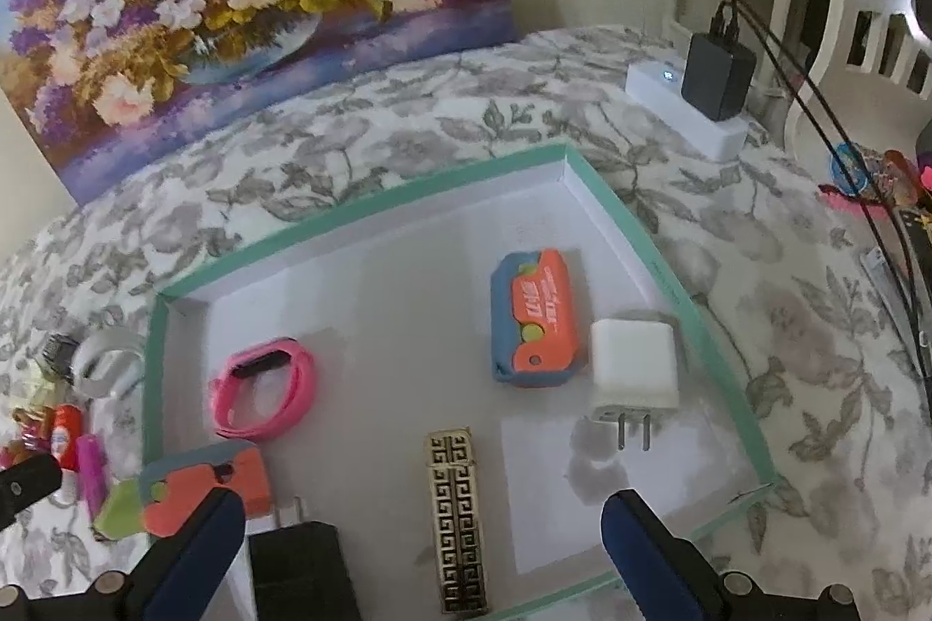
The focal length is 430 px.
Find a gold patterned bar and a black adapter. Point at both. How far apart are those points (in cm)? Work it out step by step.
Gold patterned bar: at (458, 530), depth ≈ 17.1 cm
Black adapter: at (717, 75), depth ≈ 20.3 cm
Difference across the image ≈ 34.4 cm
Depth difference = 20.3 - 17.1 = 3.2 cm
Straight-line distance = sqrt(difference across the image^2 + depth difference^2) = sqrt(34.4^2 + 3.2^2) = 34.5 cm
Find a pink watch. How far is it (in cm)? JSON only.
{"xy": [265, 388], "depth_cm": 23.6}
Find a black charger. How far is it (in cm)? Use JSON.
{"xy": [304, 579], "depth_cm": 16.1}
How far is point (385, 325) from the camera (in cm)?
23.8
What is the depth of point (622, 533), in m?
0.09
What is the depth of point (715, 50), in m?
0.19
